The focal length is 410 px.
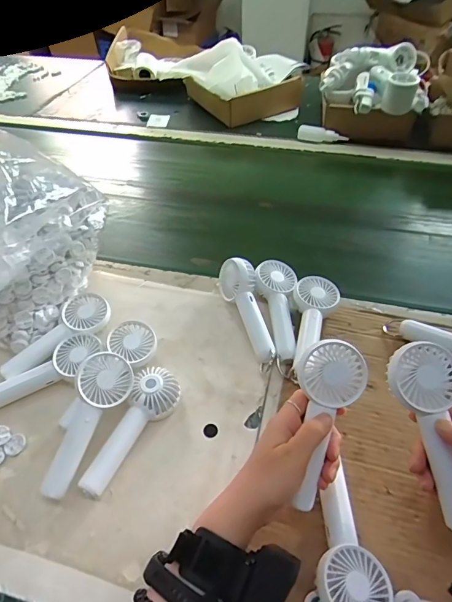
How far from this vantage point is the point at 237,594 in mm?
300

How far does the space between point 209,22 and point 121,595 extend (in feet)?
8.557

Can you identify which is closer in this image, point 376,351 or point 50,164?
point 376,351

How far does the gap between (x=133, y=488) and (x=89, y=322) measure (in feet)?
0.679

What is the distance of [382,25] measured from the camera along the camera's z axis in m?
2.091

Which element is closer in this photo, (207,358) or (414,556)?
(414,556)

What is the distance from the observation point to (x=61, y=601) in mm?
341

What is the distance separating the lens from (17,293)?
0.489 meters

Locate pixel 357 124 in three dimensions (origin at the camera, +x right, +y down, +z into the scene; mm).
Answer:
(263, -355, 817)

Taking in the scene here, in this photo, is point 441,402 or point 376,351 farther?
point 376,351

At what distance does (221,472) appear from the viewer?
404 mm

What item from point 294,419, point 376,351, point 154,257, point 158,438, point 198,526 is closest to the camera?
point 198,526

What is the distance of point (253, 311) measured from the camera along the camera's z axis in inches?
19.94

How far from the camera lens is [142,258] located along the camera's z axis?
694 mm

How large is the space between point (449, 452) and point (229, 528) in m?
0.179

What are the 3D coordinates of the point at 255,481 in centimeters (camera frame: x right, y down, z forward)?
(2.2, 13.9, 31.2)

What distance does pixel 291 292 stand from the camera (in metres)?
0.527

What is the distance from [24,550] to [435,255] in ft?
2.076

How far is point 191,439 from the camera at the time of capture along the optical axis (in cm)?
42.8

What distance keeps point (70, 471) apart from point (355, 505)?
0.272 m

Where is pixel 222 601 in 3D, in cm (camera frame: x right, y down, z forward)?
(-0.2, 22.2, 29.9)

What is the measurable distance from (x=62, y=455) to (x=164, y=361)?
151 mm

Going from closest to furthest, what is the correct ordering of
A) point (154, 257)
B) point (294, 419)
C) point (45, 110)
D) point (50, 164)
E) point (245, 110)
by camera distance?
point (294, 419) → point (50, 164) → point (154, 257) → point (245, 110) → point (45, 110)
